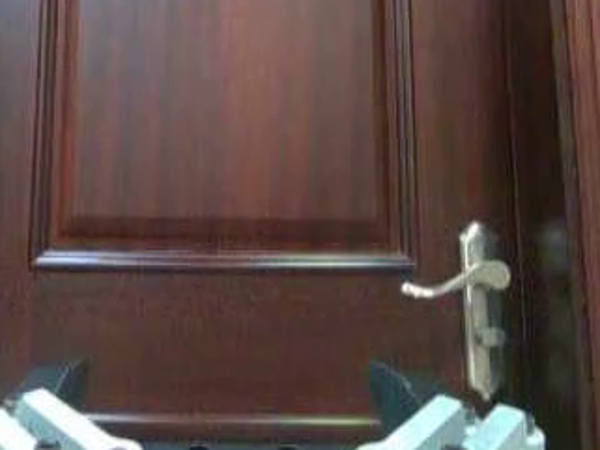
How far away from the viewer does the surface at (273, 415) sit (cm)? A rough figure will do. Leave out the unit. 68
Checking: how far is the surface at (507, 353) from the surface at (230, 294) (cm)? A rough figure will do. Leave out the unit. 31
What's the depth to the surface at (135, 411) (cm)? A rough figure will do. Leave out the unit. 66
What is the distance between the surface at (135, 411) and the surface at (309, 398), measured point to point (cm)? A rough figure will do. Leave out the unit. 19
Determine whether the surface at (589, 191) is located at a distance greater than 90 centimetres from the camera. No
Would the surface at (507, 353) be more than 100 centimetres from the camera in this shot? No
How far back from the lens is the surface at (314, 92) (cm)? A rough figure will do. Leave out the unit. 72
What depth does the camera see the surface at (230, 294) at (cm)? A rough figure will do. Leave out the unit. 69
